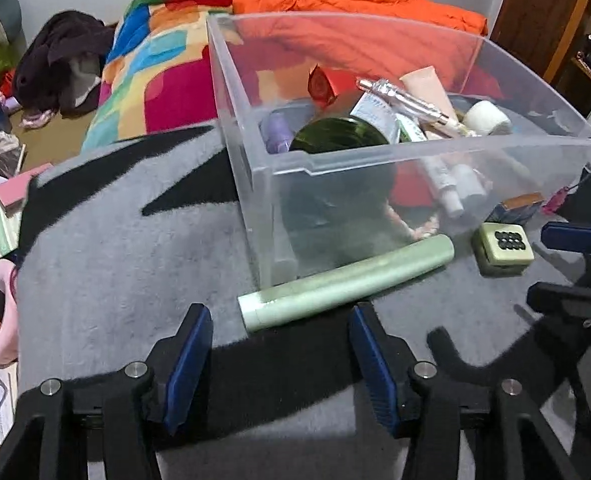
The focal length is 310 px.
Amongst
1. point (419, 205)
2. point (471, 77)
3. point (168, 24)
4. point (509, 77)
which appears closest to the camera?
point (419, 205)

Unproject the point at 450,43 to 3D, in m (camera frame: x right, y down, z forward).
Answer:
(0.143, -0.176, 0.211)

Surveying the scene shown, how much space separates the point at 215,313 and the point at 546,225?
20.3 cm

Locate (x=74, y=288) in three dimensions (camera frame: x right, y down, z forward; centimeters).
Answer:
(-11.0, 2.5, 12.4)

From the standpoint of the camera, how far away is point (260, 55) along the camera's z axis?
188 millimetres

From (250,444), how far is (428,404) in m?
0.070

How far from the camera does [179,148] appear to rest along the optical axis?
0.184 metres

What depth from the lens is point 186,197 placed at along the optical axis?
0.153 m

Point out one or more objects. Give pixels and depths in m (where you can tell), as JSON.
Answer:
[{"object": "clear plastic bin", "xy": [382, 160]}, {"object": "colourful quilt", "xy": [182, 34], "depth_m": 0.455}, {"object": "pale green tube", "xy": [347, 280], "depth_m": 0.127}]

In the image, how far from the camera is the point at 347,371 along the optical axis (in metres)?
0.117

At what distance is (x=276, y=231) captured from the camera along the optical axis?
9.7cm

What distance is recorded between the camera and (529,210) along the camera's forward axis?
152mm

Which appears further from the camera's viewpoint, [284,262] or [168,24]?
[168,24]

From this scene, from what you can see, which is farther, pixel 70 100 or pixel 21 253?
pixel 70 100

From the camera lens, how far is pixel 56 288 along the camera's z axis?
0.124 m

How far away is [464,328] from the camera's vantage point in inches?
5.10

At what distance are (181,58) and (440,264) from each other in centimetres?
45.4

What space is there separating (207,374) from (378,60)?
0.247 metres
